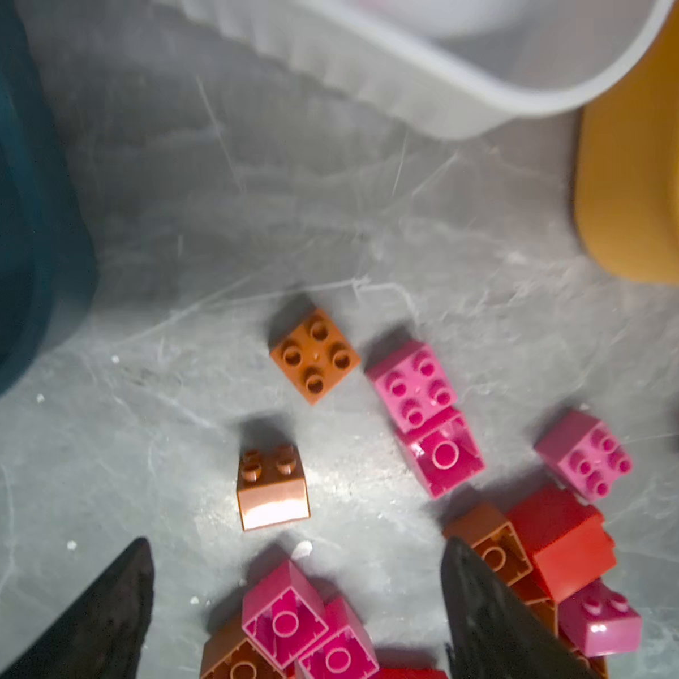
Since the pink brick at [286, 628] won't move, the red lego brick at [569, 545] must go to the left in the image to meet it.
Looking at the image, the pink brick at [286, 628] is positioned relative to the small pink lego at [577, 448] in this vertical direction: down.
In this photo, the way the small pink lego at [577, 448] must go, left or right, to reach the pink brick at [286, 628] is left.
